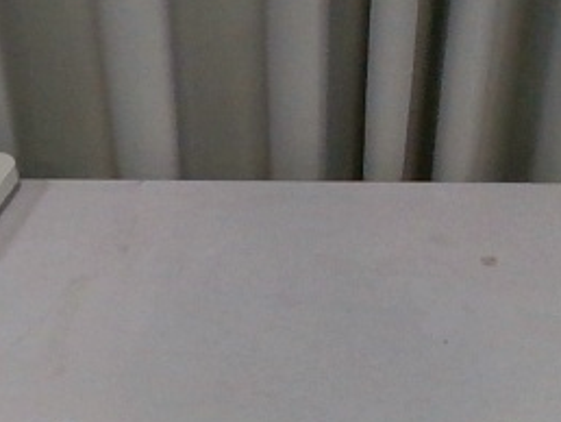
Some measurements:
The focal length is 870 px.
Question: Is it more than 84 centimetres from the camera to point <449, 101>?
Answer: nope

Question: How far do you reckon point <216, 172> is from point <449, 101>?
Answer: 16.4 centimetres

Question: Has point <272, 344> got more than 61 centimetres of space between it and the camera?
Answer: nope

Question: Measure the straight-line distance from point <453, 72> to point <272, 344>.
Answer: 22.4 centimetres

Question: Give me the depth of point <216, 172>.
Answer: 59.6 centimetres

Question: Along the viewing direction, how far away is point <7, 20>?
Answer: 54.3 centimetres

